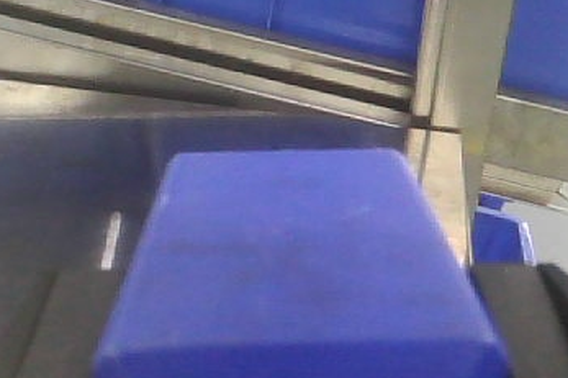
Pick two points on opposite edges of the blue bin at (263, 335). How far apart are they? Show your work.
Actual size ≈ 3.8 cm
Opposite edges: (105, 335), (495, 335)
Size in the image = 495 - 105 = 390 px
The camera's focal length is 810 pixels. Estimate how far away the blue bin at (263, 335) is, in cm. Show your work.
Depth = focal length · actual size / size in the image = 810 · 3.8 / 390 = 7.9 cm
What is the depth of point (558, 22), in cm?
71.5
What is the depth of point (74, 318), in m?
0.096
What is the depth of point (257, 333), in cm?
7.9
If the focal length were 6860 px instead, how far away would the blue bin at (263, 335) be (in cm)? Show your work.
Depth = focal length · actual size / size in the image = 6860 · 3.8 / 390 = 66.8 cm
